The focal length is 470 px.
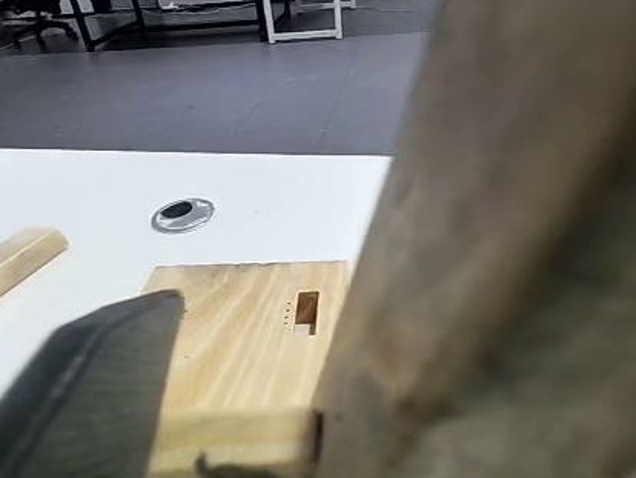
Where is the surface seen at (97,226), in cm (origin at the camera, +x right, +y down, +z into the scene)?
(-18.7, -1.0, 40.1)

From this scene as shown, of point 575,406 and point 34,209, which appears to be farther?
point 34,209

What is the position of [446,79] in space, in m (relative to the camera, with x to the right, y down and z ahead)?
(0.014, -0.017, 0.050)

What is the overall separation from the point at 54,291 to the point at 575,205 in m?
0.37

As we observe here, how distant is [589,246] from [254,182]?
0.40 metres

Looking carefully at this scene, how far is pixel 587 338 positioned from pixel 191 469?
66 millimetres

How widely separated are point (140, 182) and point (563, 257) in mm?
459

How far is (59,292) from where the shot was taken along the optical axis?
13.26 inches

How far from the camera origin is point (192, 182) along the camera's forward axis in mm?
437

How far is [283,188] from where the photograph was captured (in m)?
0.41

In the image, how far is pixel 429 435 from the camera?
2.10 inches

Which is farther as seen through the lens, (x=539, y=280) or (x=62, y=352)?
(x=62, y=352)

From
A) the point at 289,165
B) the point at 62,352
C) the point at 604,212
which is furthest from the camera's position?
the point at 289,165

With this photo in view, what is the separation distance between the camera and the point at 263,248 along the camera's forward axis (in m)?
0.34

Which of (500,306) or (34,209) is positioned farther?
(34,209)

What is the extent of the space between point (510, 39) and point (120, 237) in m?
0.39

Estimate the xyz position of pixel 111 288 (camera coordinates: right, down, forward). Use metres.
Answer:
(-0.147, 0.035, 0.334)

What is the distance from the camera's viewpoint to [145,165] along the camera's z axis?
0.48 metres

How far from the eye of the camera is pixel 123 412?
0.07m

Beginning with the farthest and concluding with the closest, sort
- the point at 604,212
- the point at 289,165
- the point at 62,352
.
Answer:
the point at 289,165
the point at 62,352
the point at 604,212

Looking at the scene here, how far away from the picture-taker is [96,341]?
70 millimetres

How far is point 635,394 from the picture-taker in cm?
4.2
